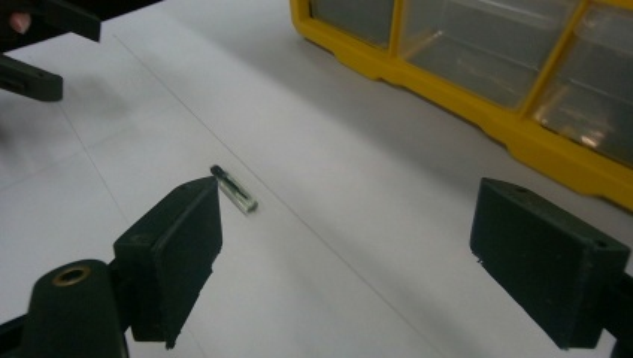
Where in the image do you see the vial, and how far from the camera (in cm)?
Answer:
(233, 188), 23.8 centimetres
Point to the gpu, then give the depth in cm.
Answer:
Not in the image
